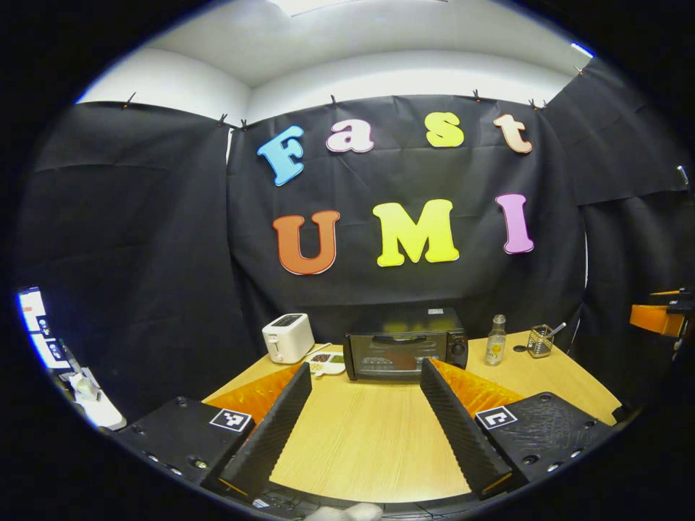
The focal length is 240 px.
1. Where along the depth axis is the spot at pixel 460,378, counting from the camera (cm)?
10 centimeters.
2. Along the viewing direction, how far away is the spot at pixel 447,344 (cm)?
49 centimeters.
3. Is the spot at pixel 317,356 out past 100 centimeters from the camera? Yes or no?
No.
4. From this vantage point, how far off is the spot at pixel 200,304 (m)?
0.85 meters.
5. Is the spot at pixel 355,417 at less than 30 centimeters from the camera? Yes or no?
No.
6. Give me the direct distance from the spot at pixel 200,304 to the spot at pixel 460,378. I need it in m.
1.04 meters.
